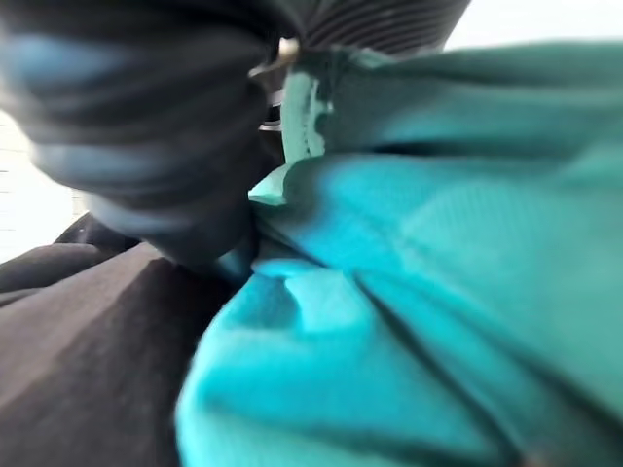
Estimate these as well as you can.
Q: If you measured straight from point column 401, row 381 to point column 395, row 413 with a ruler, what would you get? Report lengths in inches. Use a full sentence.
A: The segment joining point column 401, row 381 and point column 395, row 413 has a length of 0.2in.
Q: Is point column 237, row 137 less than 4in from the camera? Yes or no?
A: yes
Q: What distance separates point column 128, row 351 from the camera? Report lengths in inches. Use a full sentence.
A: Point column 128, row 351 has a depth from the camera of 2.4in.
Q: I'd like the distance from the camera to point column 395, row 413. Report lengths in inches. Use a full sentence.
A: The estimated depth of point column 395, row 413 from the camera is 1.9in.
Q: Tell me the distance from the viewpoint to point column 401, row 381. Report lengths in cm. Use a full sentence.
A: The distance between the lens and point column 401, row 381 is 5.1cm.
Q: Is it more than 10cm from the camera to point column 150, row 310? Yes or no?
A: no
